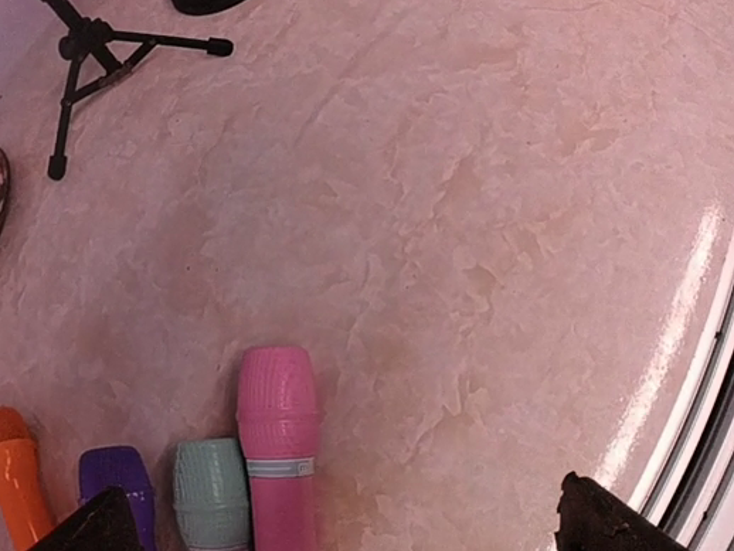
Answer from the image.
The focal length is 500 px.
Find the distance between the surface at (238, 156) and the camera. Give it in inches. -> The surface at (238, 156) lies at roughly 13.7 inches from the camera.
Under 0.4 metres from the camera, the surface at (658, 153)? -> yes
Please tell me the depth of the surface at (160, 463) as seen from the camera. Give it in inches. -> From the lens, the surface at (160, 463) is about 11.3 inches away.
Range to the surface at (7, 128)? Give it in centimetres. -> In this image, the depth of the surface at (7, 128) is roughly 41.5 centimetres.
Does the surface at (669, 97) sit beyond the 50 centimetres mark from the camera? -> no
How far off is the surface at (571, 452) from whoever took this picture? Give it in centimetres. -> From where the picture was taken, the surface at (571, 452) is about 25.5 centimetres away.
